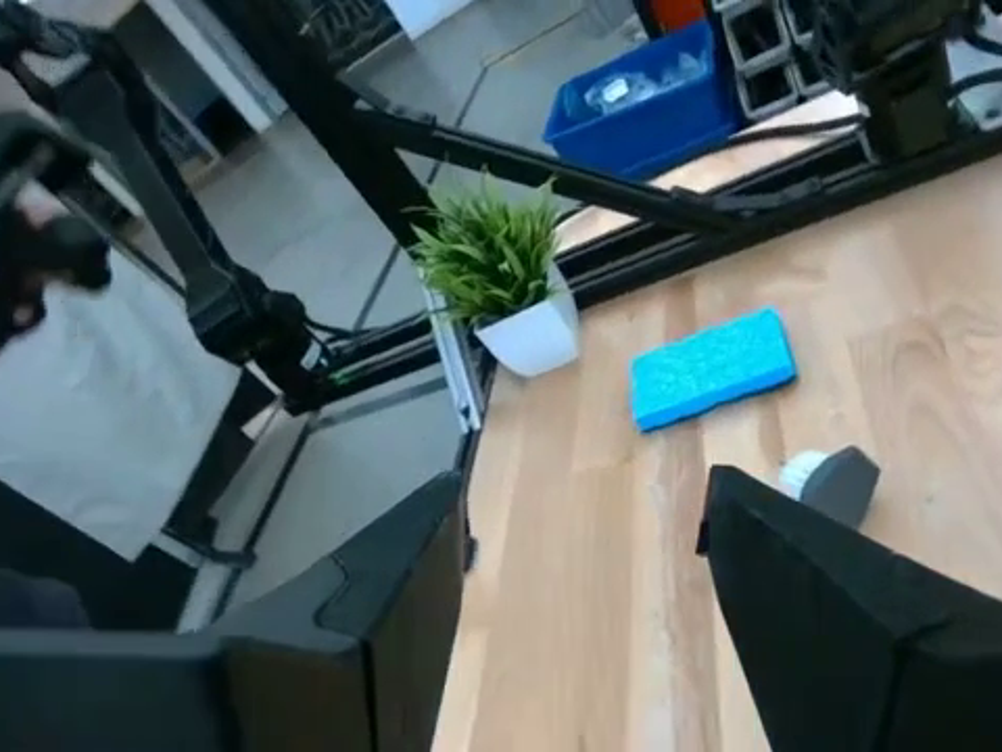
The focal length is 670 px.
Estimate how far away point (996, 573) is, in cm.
28.5
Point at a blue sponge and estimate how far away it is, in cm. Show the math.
Pixel: (731, 362)
Opposite edges: (633, 396), (787, 342)
Span in the image = sqrt((787 - 633)^2 + (396 - 342)^2) = 163 px
True span ≈ 10.3 cm
Distance from the camera = focal length * true span / span in the image = 670 * 10.3 / 163 = 42.3 cm
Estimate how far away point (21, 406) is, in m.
1.873
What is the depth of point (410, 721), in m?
0.073
